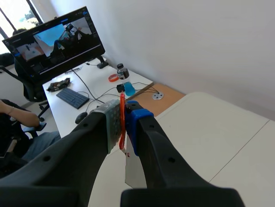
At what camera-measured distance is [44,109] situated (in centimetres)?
259.1

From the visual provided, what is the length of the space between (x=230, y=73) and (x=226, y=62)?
5.2cm

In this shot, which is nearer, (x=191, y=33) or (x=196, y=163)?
(x=196, y=163)

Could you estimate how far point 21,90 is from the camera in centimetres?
288.3

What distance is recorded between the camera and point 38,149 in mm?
1173

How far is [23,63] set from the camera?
1188 mm

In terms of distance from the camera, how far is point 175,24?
770 mm

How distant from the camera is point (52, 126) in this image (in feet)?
7.645

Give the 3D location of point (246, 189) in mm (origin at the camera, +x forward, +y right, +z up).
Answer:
(369, 237, -194)

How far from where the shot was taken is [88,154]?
0.275 feet

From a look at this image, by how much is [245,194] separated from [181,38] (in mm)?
661

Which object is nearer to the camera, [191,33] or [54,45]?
[191,33]

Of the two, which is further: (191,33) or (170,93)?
(170,93)

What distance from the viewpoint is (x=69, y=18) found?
1207 millimetres

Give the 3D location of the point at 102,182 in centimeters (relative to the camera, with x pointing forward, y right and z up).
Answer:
(47.5, -10.8, -22.8)

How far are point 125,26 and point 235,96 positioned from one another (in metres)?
0.811

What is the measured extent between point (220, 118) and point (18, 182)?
56.6 centimetres
